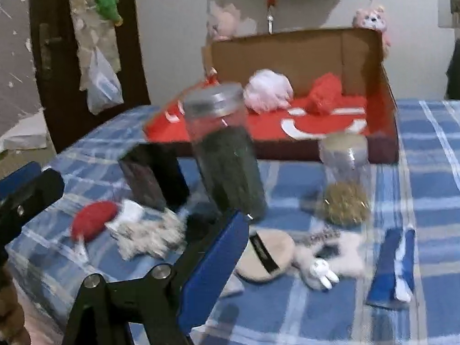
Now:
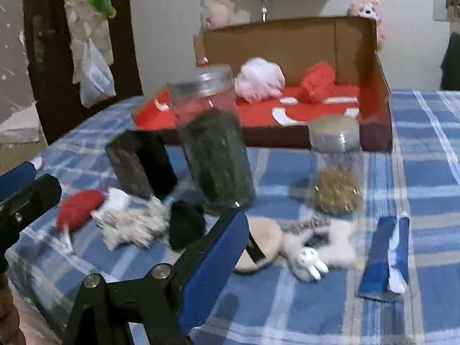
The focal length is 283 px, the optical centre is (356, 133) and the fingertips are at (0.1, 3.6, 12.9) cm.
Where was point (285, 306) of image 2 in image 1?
[298, 314]
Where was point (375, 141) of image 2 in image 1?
[382, 155]
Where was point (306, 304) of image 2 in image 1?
[318, 312]
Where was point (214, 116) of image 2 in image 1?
[228, 134]
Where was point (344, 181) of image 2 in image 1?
[353, 194]
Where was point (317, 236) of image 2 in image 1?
[328, 247]
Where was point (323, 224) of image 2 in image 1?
[333, 236]
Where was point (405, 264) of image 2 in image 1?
[410, 274]
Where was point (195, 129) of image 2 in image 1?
[209, 146]
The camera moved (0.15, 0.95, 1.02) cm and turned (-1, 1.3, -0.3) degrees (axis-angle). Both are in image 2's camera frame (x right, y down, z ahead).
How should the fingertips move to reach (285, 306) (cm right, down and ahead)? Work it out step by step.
Same point in image 1: (298, 314)
Lens distortion: too large to triangulate
Depth ≈ 15.4 cm
Right of the camera ≈ -4.6 cm
Down from the camera ≈ 11.2 cm
Offset = (right, down, depth) − fingertips = (-4.6, 11.2, 15.4) − (0.1, 3.6, 12.9) = (-4.7, 7.6, 2.5) cm
Between the fingers? no
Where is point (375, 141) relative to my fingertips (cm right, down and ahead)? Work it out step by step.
Same point in image 1: (382, 155)
Lens distortion: small
Without the rotation = (382, 155) rotated by (1, -1.3, 0.3) degrees = (375, 150)
Disparity in y = 150 − 141 = 9 px, too small to triangulate
Depth ≈ 31.9 cm
Right of the camera = (x − centre x) × depth ÷ focal length = (375 − 356) × 31.9 ÷ 283 = 2.1 cm
Down from the camera = (y − centre y) × depth ÷ focal length = (141 − 133) × 31.9 ÷ 283 = 0.9 cm
Offset = (right, down, depth) − fingertips = (2.1, 0.9, 31.9) − (0.1, 3.6, 12.9) = (2.0, -2.7, 19.0) cm
Between the fingers? no
